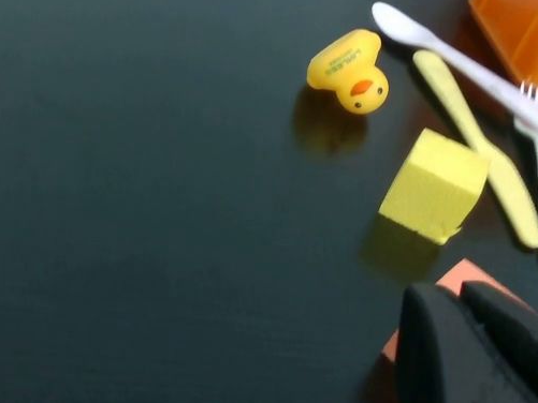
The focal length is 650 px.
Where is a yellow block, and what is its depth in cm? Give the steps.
Pixel: (437, 185)
Edges: (415, 230), (459, 143)
Size in the image = √((459 - 415)² + (230 - 143)²) = 97 px
Actual size ≈ 4.9 cm
Distance = focal length × actual size / size in the image = 650 × 4.9 / 97 = 32.8 cm
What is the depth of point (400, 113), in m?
0.409
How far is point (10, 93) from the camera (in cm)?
33.5
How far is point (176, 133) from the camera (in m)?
0.341
